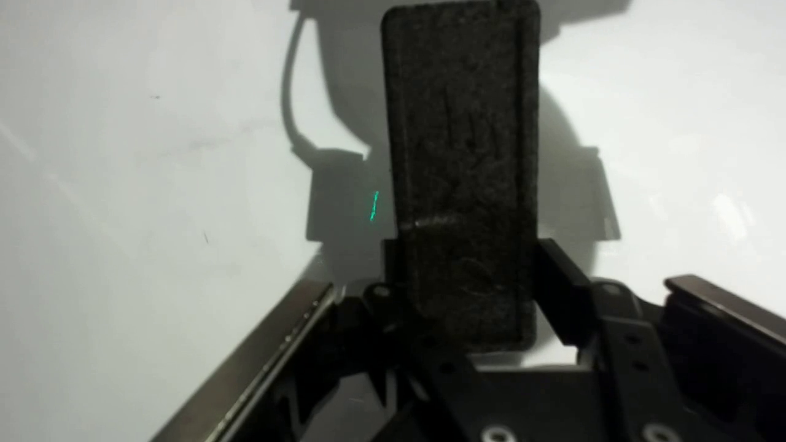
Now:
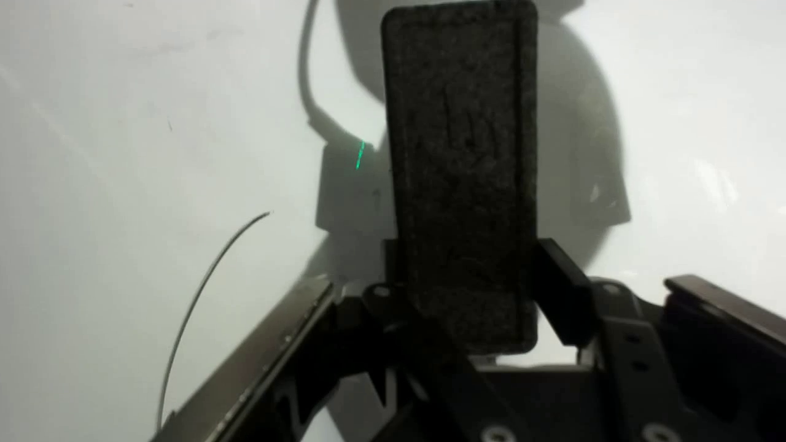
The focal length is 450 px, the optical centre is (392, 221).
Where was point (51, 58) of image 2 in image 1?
[71, 159]
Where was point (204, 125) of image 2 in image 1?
[240, 231]
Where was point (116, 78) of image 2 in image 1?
[142, 179]
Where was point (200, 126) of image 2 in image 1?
[236, 232]
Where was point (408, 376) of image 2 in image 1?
on the gripper
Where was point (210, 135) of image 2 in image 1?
[248, 243]
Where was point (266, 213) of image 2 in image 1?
hidden
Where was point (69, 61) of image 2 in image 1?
[90, 161]
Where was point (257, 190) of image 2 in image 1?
hidden
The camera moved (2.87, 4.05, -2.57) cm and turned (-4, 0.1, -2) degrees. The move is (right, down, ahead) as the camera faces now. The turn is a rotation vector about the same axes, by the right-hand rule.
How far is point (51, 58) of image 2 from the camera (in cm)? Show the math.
Same point in image 1: (71, 159)
Lens distortion: small
Corrected for the turn = (71, 159) rotated by (4, -0.1, 2) degrees = (69, 115)
Shift in y = 115 − 58 = 57 px
Pixels from centre = 115 − 221 = -106 px
Depth = (focal length × move down − pixels from centre × move ahead) / shift = (450 × 4.05 − (-106) × (-2.57)) / 57 = (1822.5 − 272.42) / 57 = 1550.08 / 57 = 27.2 cm
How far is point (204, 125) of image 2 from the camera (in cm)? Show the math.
Same point in image 1: (240, 231)
Lens distortion: small
Corrected for the turn = (240, 231) rotated by (4, -0.1, 2) degrees = (239, 194)
Shift in y = 194 − 125 = 69 px
Pixels from centre = 194 − 221 = -27 px
Depth = (focal length × move down − pixels from centre × move ahead) / shift = (450 × 4.05 − (-27) × (-2.57)) / 69 = (1822.5 − 69.39) / 69 = 1753.11 / 69 = 25.4 cm
